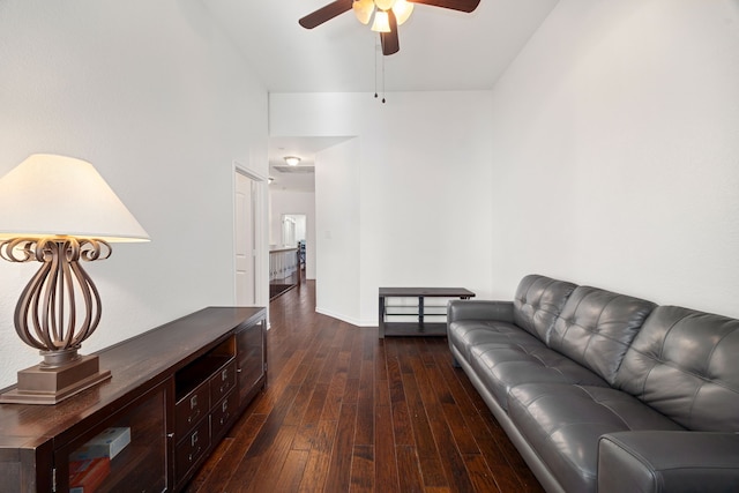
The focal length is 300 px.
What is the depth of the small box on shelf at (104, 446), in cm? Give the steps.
Edges: (73, 461), (126, 426)
Real size ≈ 23.8 cm
Apparent size = √((126 - 73)² + (461 - 426)²) = 64 px
Depth = focal length · real size / apparent size = 300 · 23.8 / 64 = 111.6 cm
